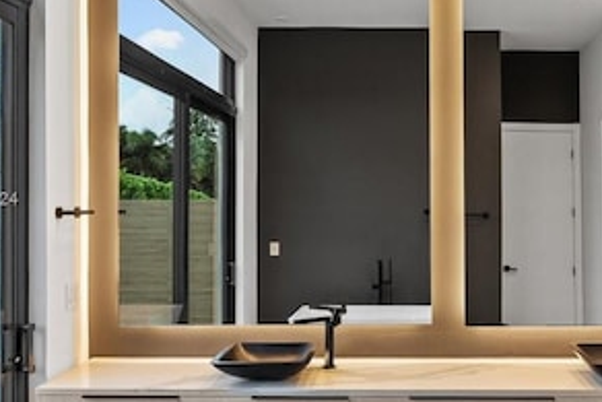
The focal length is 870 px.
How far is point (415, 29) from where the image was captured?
3.70m

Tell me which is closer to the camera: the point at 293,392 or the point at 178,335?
the point at 293,392

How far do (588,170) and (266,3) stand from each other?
1.57m

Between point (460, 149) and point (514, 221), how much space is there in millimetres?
385

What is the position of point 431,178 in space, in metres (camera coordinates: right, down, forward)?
(0.56, -0.10, 3.68)

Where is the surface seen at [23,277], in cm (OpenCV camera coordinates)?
(-101, 28, 336)

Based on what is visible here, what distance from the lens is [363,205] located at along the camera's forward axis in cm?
370

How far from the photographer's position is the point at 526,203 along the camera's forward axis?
3.60 meters

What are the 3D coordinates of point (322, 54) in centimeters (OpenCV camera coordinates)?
(10, -63, 375)

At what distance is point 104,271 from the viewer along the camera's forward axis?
151 inches

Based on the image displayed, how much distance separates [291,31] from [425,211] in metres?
0.96

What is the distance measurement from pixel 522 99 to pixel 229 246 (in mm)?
1409

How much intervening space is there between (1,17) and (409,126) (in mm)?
1622

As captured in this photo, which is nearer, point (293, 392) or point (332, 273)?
point (293, 392)

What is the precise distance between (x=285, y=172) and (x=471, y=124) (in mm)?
823

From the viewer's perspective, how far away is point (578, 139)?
11.7 feet

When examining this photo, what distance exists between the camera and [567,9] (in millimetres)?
3612

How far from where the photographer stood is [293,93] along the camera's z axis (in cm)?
377

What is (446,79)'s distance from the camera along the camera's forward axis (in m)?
3.69

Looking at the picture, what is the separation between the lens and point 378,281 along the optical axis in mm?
3713

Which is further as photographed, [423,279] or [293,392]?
[423,279]
